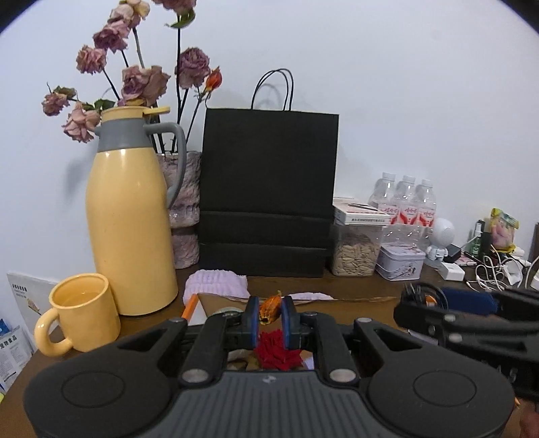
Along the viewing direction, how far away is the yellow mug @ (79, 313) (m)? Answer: The depth is 0.230 metres.
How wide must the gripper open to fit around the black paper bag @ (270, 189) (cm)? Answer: About 24.9 centimetres.
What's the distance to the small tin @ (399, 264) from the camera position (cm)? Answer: It's 48.9 centimetres away.
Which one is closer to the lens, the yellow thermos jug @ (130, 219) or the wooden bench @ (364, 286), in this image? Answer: The yellow thermos jug is nearer the lens.
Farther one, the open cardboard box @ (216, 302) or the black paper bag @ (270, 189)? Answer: It's the black paper bag.
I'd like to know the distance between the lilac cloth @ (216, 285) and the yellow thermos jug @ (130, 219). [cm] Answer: I'd say 15.5 centimetres.
